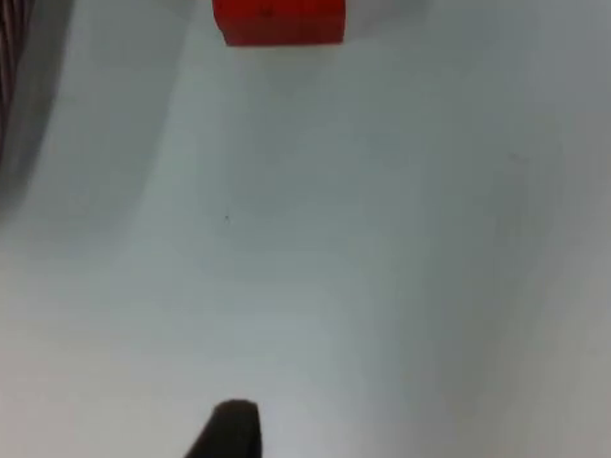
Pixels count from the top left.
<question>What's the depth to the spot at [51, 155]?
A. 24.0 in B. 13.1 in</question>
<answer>B</answer>
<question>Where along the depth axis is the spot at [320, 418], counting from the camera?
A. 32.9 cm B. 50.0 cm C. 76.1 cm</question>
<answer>A</answer>
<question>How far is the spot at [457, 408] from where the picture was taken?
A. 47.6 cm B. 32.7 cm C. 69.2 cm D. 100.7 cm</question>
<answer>B</answer>
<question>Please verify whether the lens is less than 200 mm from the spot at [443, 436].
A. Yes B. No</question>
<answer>B</answer>
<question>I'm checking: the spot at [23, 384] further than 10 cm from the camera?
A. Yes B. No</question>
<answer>A</answer>
